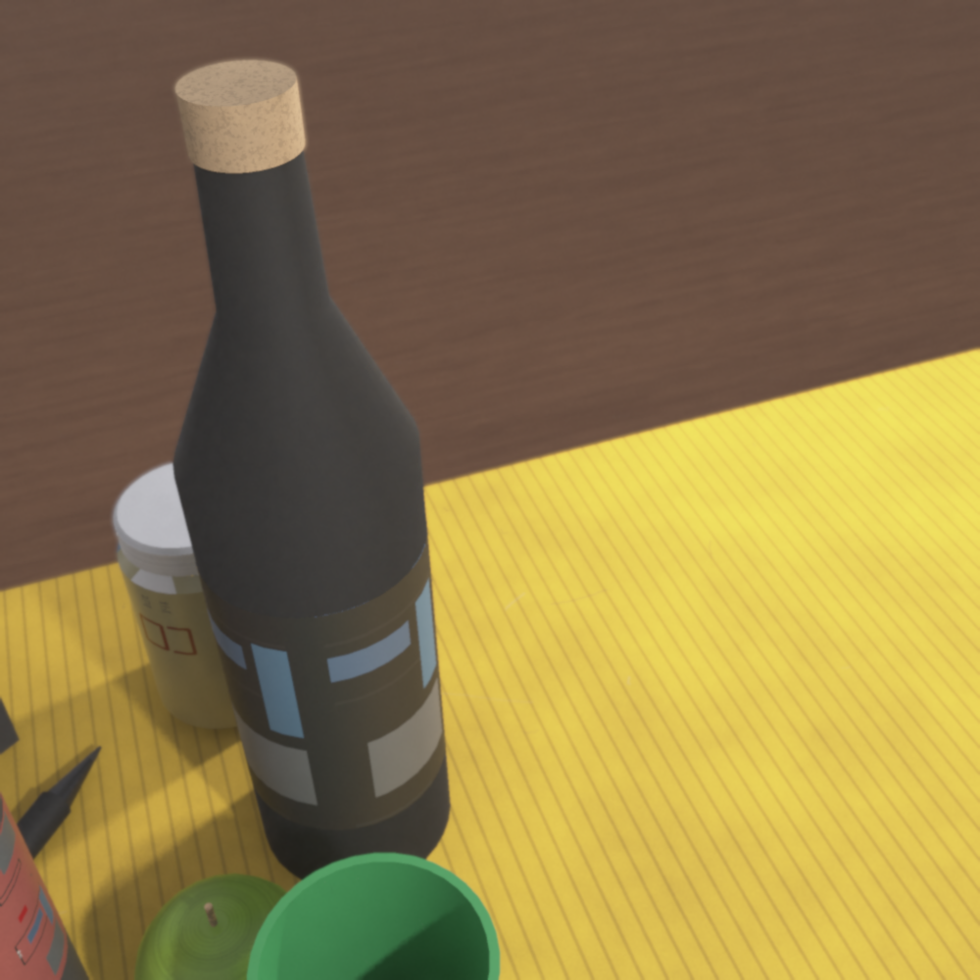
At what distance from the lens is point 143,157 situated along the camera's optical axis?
2.503 metres

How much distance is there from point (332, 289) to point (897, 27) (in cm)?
171.1

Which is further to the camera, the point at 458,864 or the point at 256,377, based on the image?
the point at 458,864

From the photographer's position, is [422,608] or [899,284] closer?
[422,608]

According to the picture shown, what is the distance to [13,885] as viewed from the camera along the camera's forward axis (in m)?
0.364

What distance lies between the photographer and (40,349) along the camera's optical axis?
6.417 ft

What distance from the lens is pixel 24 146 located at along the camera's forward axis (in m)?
2.562

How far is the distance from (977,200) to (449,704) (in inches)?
80.55

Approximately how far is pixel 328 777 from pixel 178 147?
234.3 cm

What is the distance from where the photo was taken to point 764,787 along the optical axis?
496 millimetres

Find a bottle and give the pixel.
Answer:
(305, 505)

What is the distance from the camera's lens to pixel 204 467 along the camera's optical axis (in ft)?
1.147

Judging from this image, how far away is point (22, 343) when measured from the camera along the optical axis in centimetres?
197.1

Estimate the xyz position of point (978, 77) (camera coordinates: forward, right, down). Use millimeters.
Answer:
(2690, 1082, -913)

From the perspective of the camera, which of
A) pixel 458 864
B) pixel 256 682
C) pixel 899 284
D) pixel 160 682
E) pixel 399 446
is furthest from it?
pixel 899 284

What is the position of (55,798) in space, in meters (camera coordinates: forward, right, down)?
(0.486, -0.174, 0.123)

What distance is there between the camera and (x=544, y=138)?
2.514 meters

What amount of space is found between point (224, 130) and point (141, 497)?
22.2 centimetres
